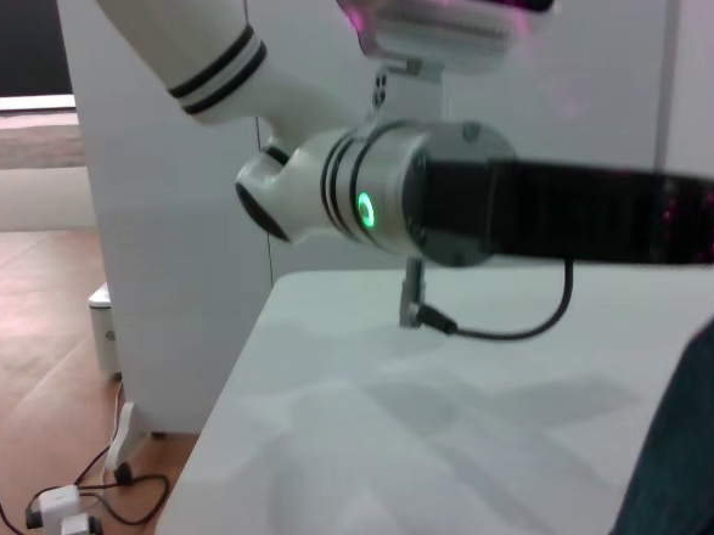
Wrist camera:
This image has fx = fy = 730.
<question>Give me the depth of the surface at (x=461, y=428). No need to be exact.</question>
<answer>42 cm</answer>
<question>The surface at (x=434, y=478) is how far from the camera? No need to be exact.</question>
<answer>38 cm</answer>
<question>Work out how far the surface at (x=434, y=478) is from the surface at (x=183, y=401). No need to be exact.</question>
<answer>139 cm</answer>
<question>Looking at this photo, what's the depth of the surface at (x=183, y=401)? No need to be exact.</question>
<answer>168 cm</answer>
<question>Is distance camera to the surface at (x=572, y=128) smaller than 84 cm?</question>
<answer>no</answer>
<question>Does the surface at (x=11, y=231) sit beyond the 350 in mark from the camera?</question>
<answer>no</answer>
